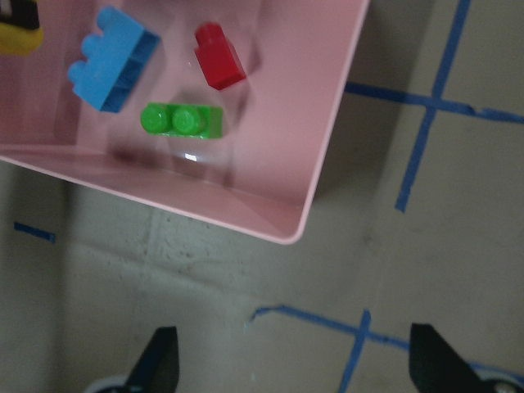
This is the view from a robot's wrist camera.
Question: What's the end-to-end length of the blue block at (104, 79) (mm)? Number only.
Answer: 94

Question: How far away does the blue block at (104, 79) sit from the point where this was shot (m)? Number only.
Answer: 0.379

